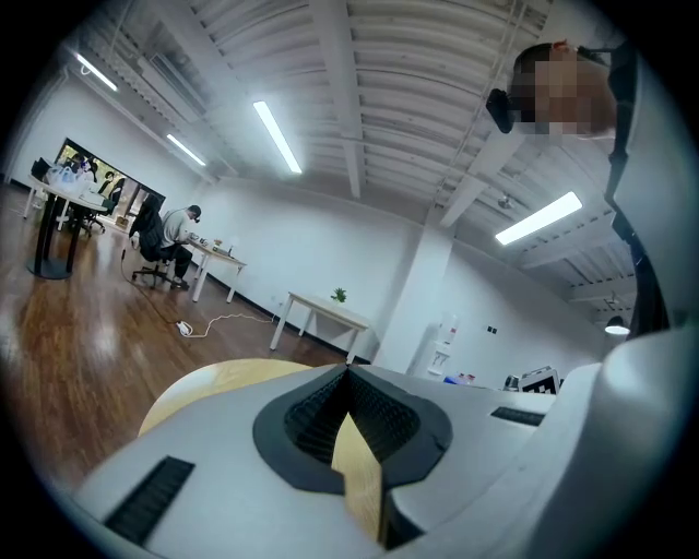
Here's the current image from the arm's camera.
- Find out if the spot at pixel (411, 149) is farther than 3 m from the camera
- no
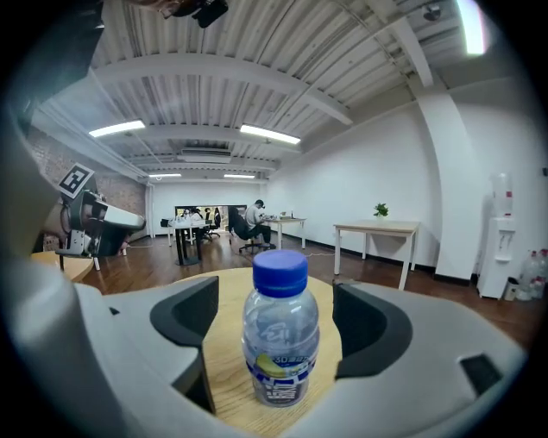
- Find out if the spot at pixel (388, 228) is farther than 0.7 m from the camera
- yes
